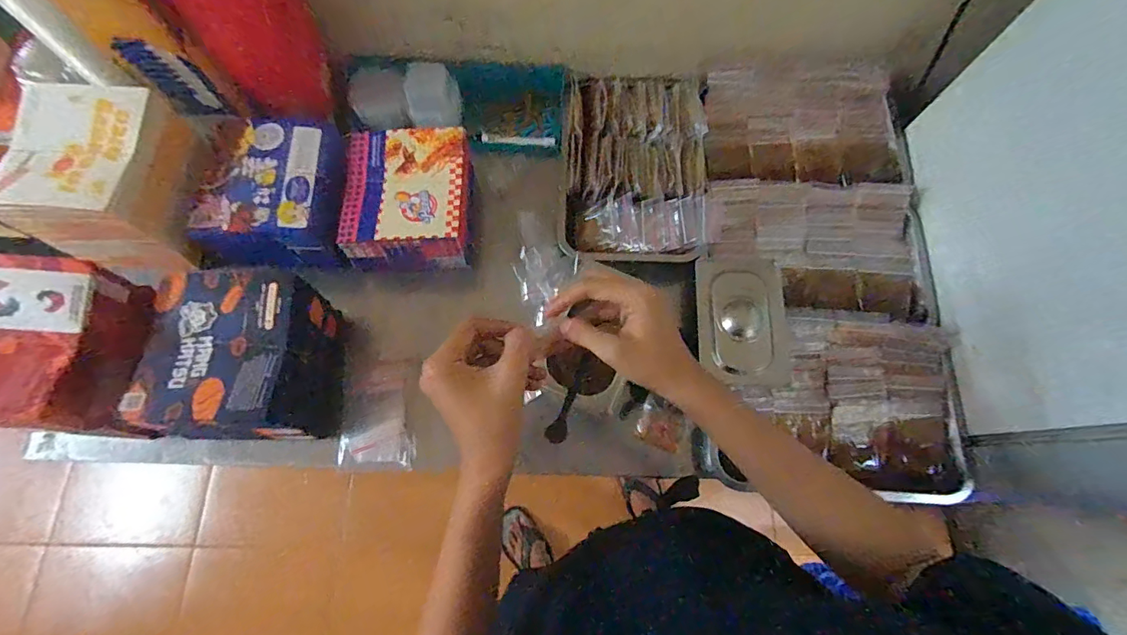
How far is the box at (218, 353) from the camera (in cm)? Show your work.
Opposite edges: (121, 398), (343, 398)
True size ≈ 27.5 cm
Apparent size = 343 − 121 = 222 px
Focal length ≈ 480 px
Depth = focal length × true size ÷ apparent size = 480 × 27.5 ÷ 222 = 59.5 cm
